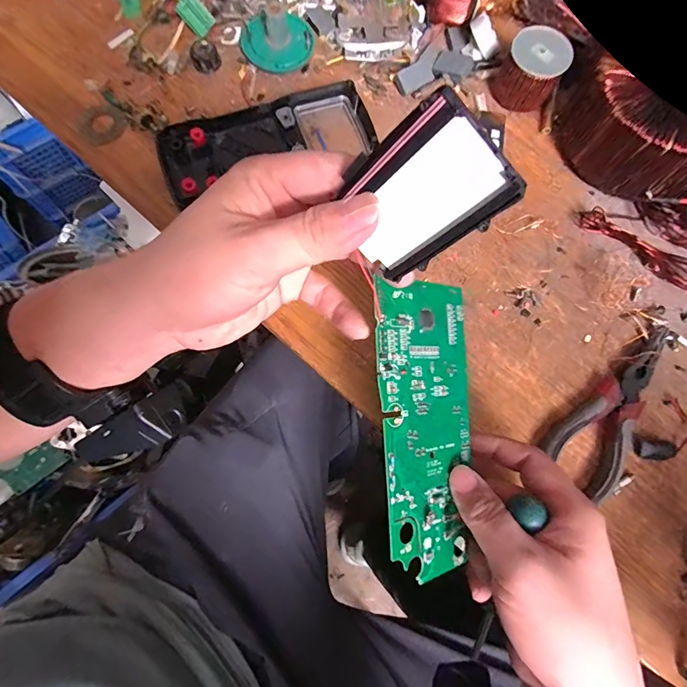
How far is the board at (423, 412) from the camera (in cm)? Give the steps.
Opposite edges: (417, 280), (431, 581)
Physical size ≈ 17.2 cm
Size in the image = √((431 - 417)² + (581 - 280)²) = 301 px
Focal length ≈ 400 px
Depth = focal length · physical size / size in the image = 400 · 17.2 / 301 = 22.9 cm
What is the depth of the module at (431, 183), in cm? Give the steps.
Opposite edges: (359, 251), (496, 147)
Physical size ≈ 6.8 cm
Size in the image = √((496 - 359)² + (251 - 147)²) = 172 px
Depth = focal length · physical size / size in the image = 400 · 6.8 / 172 = 15.8 cm
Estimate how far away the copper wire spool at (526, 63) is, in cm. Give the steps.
Opposite edges: (555, 29), (508, 110)
Physical size ≈ 8.4 cm
Size in the image = √((555 - 508)² + (110 - 29)²) = 94 px
Depth = focal length · physical size / size in the image = 400 · 8.4 / 94 = 35.7 cm
